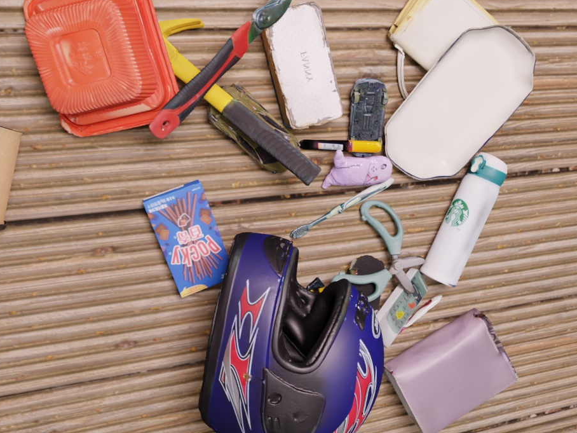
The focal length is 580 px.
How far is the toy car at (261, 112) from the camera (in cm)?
84.4
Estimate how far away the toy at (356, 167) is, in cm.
90.3
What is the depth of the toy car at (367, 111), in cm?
89.6
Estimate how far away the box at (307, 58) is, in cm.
83.7
